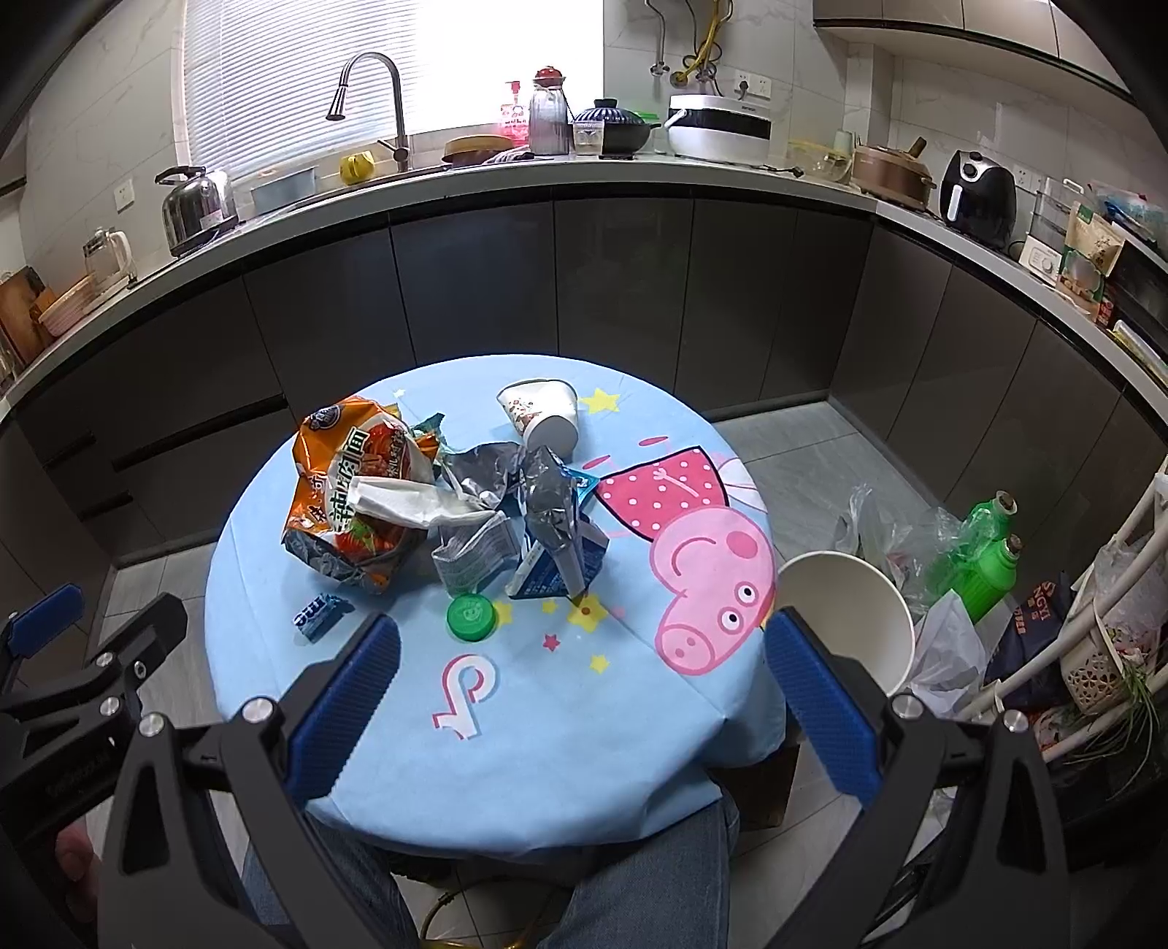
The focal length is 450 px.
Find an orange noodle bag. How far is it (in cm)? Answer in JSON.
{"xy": [350, 488], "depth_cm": 30.4}
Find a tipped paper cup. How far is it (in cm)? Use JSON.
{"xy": [544, 416], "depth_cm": 40.6}
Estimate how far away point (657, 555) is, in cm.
35.8
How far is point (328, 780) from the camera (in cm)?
6.4
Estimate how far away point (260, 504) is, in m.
0.397
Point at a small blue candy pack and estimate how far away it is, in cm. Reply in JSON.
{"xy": [320, 615], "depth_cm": 29.9}
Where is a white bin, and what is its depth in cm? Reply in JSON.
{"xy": [851, 609], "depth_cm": 48.5}
